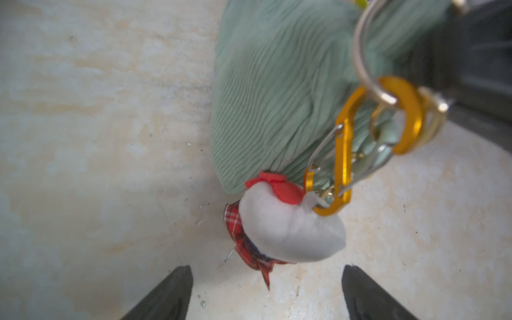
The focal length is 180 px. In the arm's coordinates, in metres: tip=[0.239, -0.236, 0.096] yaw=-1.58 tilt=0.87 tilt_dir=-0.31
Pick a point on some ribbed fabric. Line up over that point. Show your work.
Ribbed fabric: pixel (285, 80)
Spot straight below the gripper: (233, 257)
Gap right in the picture ≈ -0.004 m
Gap up in the picture ≈ 0.076 m
Picture right, in the arm's axes = (cos(yaw), sin(yaw)) = (cos(-1.58), sin(-1.58)) = (-0.009, -1.000)
Picture up, in the arm's axes = (-sin(yaw), cos(yaw)) = (1.000, -0.009)
Move = gap right × picture right + gap up × picture up = -0.004 × (-0.009, -1.000) + 0.076 × (1.000, -0.009) = (0.076, 0.003) m
Goal = tip + move = (0.239, -0.236) + (0.076, 0.003) = (0.315, -0.233) m
Length of the move = √(0.076² + 0.003²) = 0.076 m
Lined up already (within 0.02 m)? 0.076 ≥ 0.02, so no
